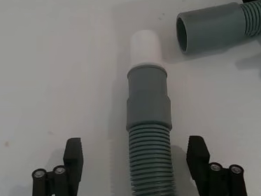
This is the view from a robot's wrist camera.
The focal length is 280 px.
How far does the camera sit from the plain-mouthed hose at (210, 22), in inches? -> 6.1 in
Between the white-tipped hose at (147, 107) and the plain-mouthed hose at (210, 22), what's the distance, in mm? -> 65 mm
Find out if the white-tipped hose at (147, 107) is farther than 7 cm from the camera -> yes
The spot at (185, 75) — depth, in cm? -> 16.4 cm
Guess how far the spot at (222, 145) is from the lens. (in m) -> 0.147 m
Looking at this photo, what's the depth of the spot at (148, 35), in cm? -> 15.3 cm
